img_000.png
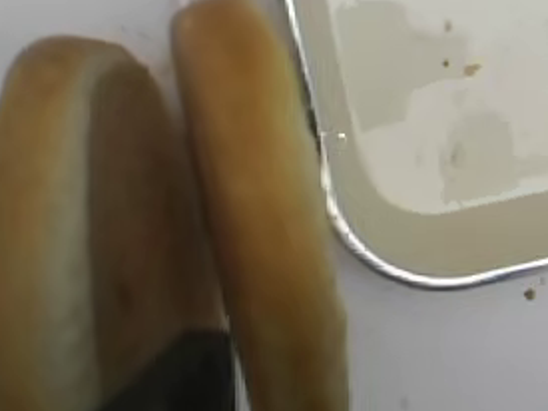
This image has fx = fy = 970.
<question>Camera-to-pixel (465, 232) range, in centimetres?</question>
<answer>23.3</answer>
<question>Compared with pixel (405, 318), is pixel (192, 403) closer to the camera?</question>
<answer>yes</answer>
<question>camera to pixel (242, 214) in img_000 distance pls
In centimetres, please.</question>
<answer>14.2</answer>
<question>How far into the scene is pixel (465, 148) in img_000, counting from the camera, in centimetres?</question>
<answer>23.6</answer>
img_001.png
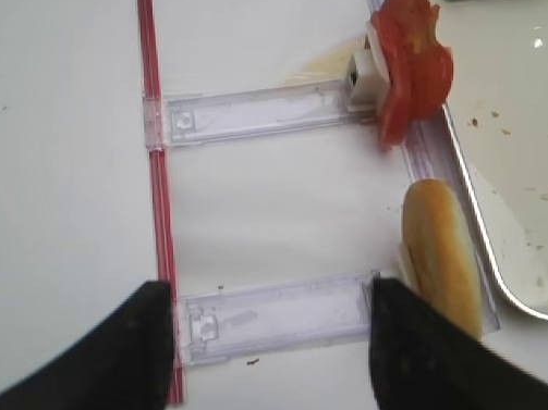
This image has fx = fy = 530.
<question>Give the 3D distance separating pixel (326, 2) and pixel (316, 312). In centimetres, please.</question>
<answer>22.4</answer>
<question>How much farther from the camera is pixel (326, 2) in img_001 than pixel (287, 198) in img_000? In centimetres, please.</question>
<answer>24.7</answer>
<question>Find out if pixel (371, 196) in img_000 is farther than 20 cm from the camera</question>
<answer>yes</answer>
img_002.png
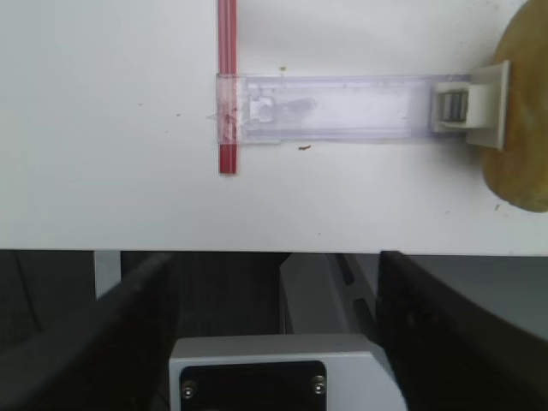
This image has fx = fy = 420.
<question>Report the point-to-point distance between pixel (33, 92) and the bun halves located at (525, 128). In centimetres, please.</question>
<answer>25.1</answer>
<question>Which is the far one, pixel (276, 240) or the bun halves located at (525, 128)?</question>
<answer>pixel (276, 240)</answer>
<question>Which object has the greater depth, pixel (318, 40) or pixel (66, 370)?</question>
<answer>pixel (318, 40)</answer>
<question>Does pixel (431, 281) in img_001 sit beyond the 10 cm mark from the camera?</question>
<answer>yes</answer>
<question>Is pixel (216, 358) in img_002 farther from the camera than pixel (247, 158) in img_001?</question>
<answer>no</answer>
